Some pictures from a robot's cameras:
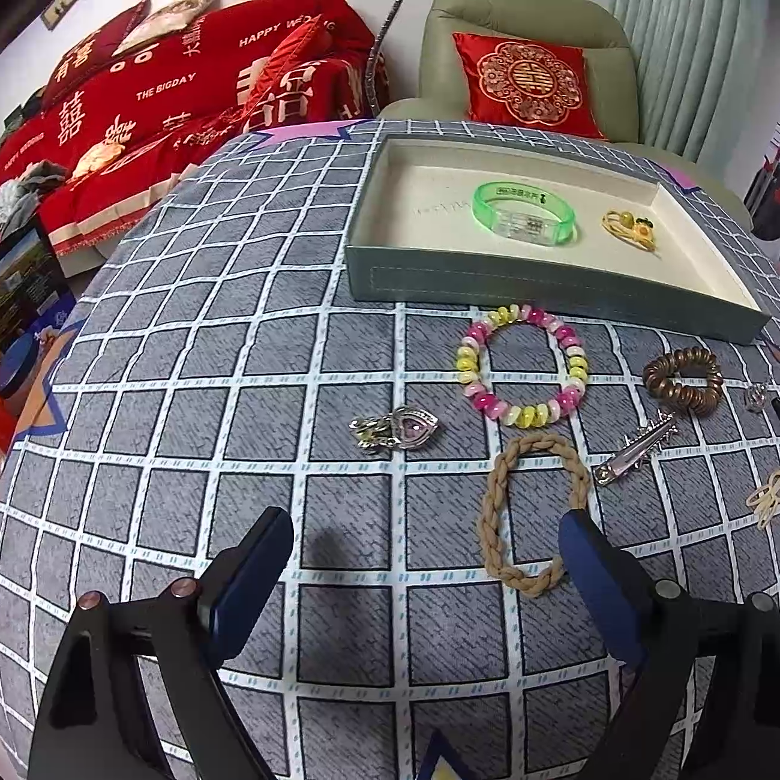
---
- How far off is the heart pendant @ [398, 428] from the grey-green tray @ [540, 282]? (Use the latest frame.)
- Close to 10.4 cm.
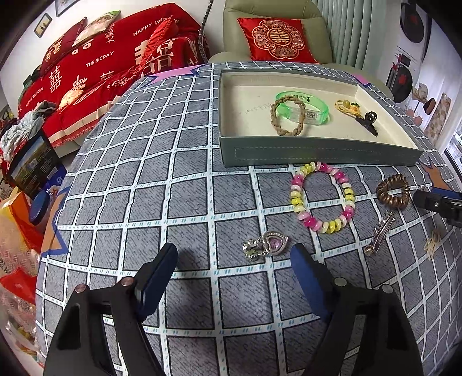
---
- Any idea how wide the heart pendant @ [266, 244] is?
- Around 1.6 cm across.
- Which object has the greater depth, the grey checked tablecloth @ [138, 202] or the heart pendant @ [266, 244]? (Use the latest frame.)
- The grey checked tablecloth is the more distant one.
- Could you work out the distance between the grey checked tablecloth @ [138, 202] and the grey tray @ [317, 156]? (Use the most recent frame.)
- It's about 17.6 cm.
